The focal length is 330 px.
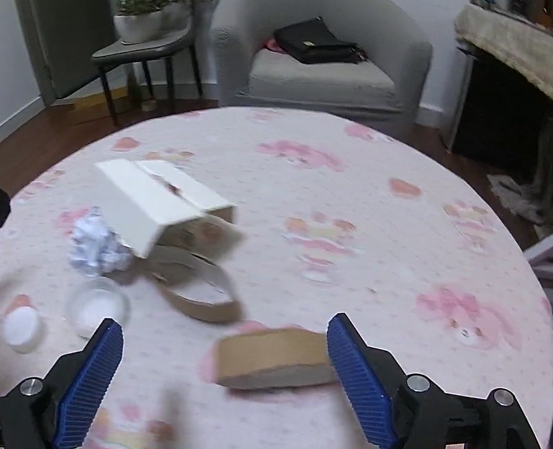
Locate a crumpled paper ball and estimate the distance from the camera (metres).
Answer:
[98, 248], 0.177 metres

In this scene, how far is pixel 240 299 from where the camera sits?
188mm

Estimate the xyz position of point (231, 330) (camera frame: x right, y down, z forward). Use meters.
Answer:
(-0.024, 0.059, 0.173)

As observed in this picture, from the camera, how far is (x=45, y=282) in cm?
18.6

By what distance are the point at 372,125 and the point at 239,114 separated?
2.513 ft

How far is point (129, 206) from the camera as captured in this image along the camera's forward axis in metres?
0.17

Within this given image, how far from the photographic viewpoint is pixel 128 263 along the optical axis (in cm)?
18.2

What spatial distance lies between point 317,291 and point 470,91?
54.43 inches

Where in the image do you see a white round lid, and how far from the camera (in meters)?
(22, 329), 0.148 meters

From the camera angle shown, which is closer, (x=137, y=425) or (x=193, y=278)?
(x=137, y=425)

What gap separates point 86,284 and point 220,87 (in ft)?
3.08

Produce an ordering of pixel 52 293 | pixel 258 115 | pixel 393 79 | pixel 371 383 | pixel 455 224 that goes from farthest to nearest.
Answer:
pixel 393 79 > pixel 258 115 > pixel 455 224 > pixel 52 293 > pixel 371 383

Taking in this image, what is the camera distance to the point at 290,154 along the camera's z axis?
304 mm

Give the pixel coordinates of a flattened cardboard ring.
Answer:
[198, 288]

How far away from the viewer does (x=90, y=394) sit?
72 mm

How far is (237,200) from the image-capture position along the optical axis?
254mm

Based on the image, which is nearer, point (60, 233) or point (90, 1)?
point (60, 233)

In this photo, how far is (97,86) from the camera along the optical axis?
198.3 cm

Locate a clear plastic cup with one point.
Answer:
[98, 307]

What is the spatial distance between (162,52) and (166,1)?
11.01 inches

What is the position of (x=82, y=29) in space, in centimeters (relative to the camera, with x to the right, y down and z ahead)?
(-145.9, -158.2, 190.9)

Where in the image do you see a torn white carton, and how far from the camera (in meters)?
(156, 206), 0.172 meters
